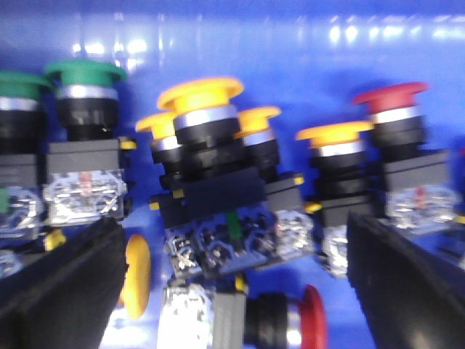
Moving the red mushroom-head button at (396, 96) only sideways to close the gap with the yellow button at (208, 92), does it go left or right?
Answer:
Left
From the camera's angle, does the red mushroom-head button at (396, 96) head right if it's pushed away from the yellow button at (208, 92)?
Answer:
Yes
